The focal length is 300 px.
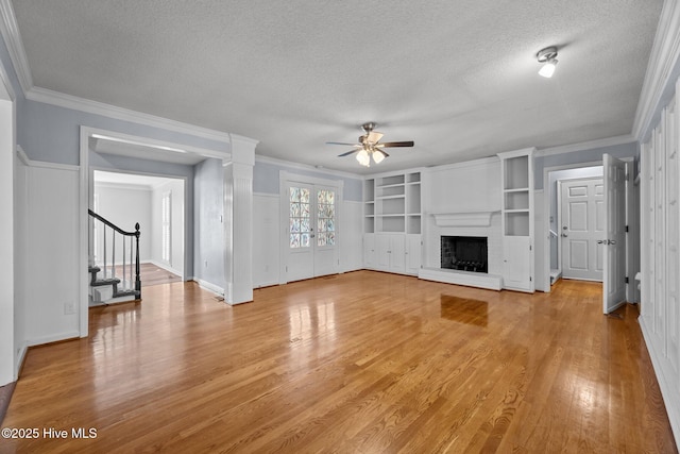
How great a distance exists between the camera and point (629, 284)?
167 inches

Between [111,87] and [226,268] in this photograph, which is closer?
[111,87]

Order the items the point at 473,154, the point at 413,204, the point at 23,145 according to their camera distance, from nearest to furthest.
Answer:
the point at 23,145 → the point at 473,154 → the point at 413,204

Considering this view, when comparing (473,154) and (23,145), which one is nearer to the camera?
(23,145)

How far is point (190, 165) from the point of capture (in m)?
6.21

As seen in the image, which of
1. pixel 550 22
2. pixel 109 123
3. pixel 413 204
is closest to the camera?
pixel 550 22

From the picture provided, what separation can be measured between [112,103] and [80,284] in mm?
1954

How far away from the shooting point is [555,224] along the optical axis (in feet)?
21.5

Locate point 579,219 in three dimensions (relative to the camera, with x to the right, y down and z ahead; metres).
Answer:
(5.07, -0.16, 6.25)

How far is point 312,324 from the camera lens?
3.47m

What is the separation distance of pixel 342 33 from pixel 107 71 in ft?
6.84

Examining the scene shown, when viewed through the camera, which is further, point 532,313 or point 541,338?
point 532,313

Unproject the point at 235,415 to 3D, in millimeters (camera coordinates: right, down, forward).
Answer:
(-652, 1171, 1839)

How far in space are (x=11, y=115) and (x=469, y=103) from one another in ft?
13.0

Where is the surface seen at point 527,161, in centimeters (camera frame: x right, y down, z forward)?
(341, -120, 536)

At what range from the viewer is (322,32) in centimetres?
201

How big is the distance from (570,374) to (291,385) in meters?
2.16

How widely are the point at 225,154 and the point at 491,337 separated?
4119mm

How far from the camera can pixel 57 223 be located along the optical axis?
2949mm

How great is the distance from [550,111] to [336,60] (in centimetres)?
267

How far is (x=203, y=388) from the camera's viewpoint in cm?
214

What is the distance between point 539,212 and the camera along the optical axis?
5.14 metres

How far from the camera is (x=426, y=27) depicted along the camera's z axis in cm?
193
